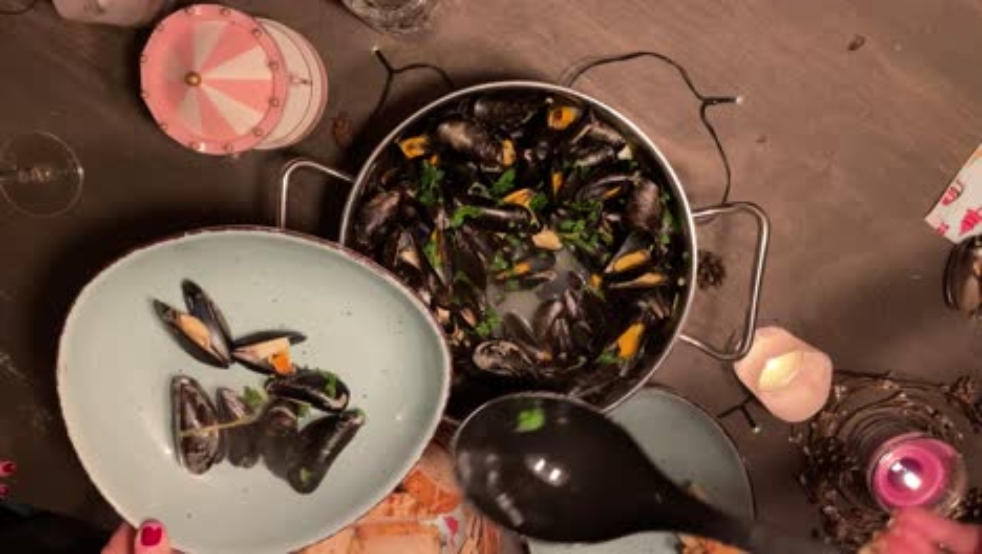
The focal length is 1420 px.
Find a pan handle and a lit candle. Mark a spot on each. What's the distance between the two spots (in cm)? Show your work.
Pan handle: pixel (754, 278), depth ≈ 97.4 cm
Lit candle: pixel (785, 374), depth ≈ 103.6 cm
Offset across the image ≈ 7.8 cm
Depth offset = 103.6 − 97.4 = 6.2 cm
Distance = √(offset across the image² + depth offset²) = √(7.8² + 6.2²) = 10.0 cm
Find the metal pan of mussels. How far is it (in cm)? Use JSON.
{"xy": [536, 242], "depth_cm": 99.1}
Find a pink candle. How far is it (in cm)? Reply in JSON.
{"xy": [915, 473], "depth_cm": 101.4}
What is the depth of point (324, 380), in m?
0.955
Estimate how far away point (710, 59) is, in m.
1.023
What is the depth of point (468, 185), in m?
0.986
